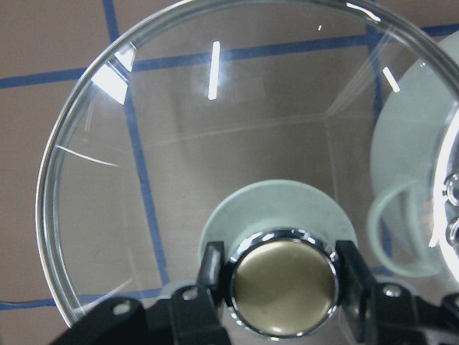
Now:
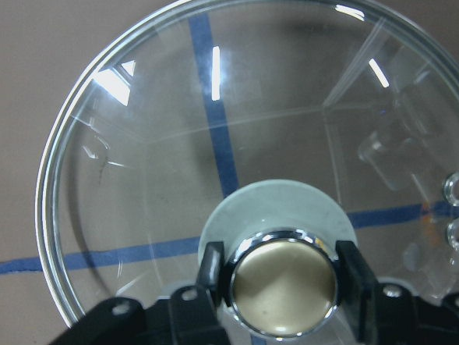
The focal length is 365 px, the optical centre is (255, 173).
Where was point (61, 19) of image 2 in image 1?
[71, 175]
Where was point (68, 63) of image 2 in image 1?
[73, 196]
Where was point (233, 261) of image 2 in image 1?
moved
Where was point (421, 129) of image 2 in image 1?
hidden
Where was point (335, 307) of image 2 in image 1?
moved
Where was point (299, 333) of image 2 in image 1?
moved
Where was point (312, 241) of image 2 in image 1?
moved
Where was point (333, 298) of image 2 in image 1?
moved
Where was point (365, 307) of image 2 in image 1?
on the gripper
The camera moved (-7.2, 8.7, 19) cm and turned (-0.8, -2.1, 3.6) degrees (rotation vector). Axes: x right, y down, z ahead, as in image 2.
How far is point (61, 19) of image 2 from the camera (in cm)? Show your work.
Match in image 1: (71, 175)
Lens distortion: small
With the camera's turn undone = (71, 175) rotated by (0.8, 2.1, -3.6) degrees = (88, 181)
Shift in y = 181 - 19 = 162 px
Pixels from centre = 181 - 173 = 8 px
Depth = (focal length * move down - pixels from centre * move ahead) / shift = (365 * 8.7 - 8 * 19) / 162 = (3175.5 - 152) / 162 = 3023.5 / 162 = 18.7 cm
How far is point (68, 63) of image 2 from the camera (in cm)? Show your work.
Match in image 1: (73, 196)
Lens distortion: small
With the camera's turn undone = (73, 196) rotated by (0.8, 2.1, -3.6) degrees = (91, 201)
Shift in y = 201 - 63 = 138 px
Pixels from centre = 201 - 173 = 28 px
Depth = (focal length * move down - pixels from centre * move ahead) / shift = (365 * 8.7 - 28 * 19) / 138 = (3175.5 - 532) / 138 = 2643.5 / 138 = 19.2 cm
